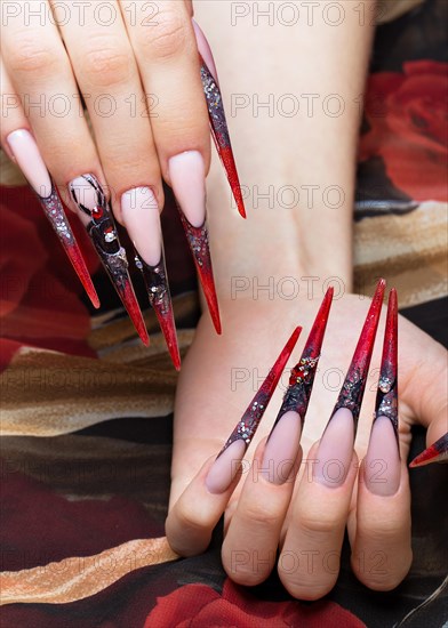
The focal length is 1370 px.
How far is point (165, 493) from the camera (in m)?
0.424
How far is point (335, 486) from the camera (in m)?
0.372
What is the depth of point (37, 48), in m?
0.364
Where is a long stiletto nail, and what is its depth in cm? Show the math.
Position in the image: (348, 404)
Edges: (325, 484), (382, 279)
Apparent size = sqrt((382 - 325)**2 + (484 - 279)**2) = 213 px
Actual size ~ 5.8 cm
Depth = focal length * actual size / apparent size = 1370 * 5.8 / 213 = 37.3 cm
